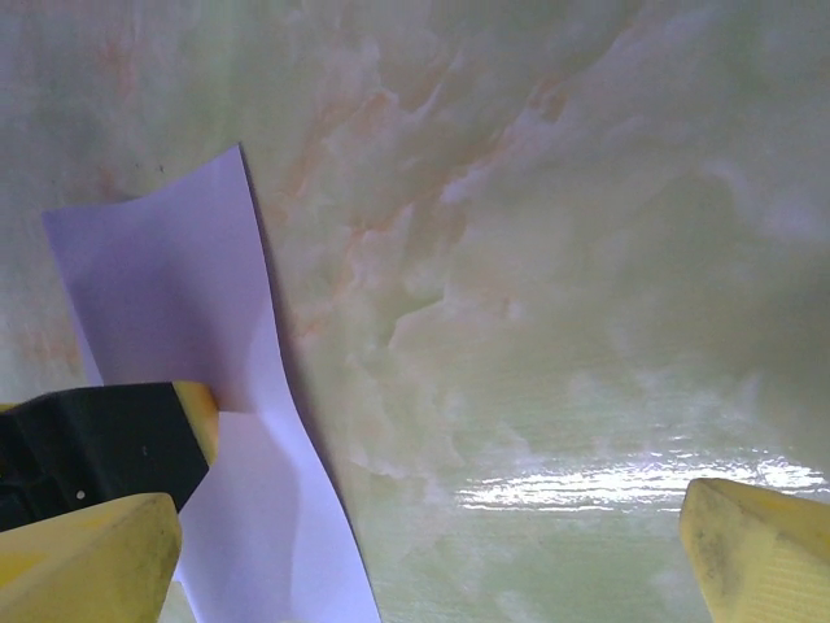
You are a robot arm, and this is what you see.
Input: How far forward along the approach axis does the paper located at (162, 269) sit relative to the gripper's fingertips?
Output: 13.6 centimeters
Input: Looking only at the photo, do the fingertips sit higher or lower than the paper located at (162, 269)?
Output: lower
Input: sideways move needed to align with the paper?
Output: left: 11.3 centimeters
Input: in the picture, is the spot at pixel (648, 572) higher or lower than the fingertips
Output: lower
